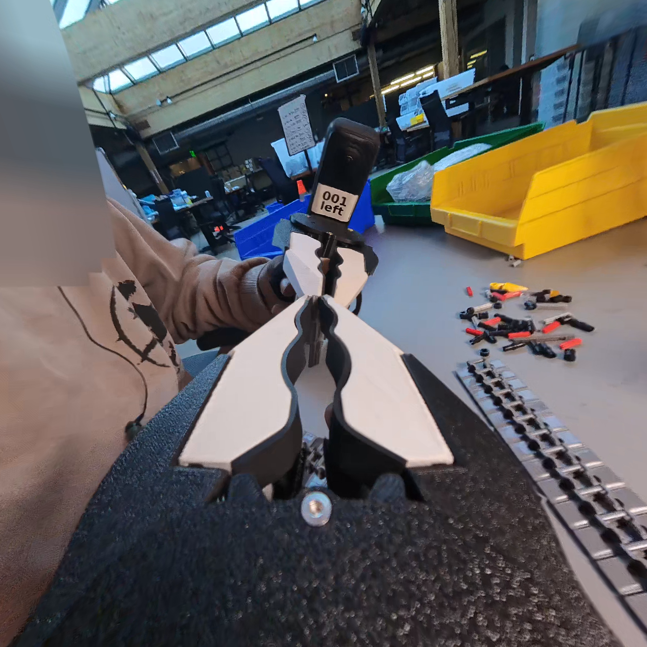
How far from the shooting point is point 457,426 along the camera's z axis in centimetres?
7.2

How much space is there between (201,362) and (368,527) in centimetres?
45.6

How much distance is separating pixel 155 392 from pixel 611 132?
0.75m

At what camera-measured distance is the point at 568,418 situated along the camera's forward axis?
0.609ft

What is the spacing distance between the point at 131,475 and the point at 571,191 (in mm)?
444

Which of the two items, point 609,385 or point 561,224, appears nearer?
point 609,385

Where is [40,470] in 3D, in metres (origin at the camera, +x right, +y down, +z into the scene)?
(-0.180, 0.093, 0.176)

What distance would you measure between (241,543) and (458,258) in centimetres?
45.3

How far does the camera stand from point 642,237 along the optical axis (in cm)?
32.5

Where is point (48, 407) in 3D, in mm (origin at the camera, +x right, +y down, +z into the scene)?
(-189, 58, 192)

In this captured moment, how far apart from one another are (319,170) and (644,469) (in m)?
0.29

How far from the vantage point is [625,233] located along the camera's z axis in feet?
1.12

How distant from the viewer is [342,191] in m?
0.26

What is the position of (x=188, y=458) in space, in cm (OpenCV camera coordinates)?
(-3.1, 3.1, 6.3)

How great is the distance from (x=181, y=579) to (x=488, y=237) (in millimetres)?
441

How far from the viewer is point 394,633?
0.126 feet

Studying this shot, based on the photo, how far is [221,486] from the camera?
5.9 centimetres

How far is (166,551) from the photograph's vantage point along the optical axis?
45 mm

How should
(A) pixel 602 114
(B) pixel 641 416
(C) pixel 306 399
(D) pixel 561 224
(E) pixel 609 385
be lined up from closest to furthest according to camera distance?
(B) pixel 641 416 → (E) pixel 609 385 → (C) pixel 306 399 → (D) pixel 561 224 → (A) pixel 602 114

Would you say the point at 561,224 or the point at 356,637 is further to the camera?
the point at 561,224

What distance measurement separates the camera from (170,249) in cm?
39.4

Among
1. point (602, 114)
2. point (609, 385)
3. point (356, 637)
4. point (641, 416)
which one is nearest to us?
point (356, 637)

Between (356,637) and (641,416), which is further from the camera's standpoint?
(641,416)
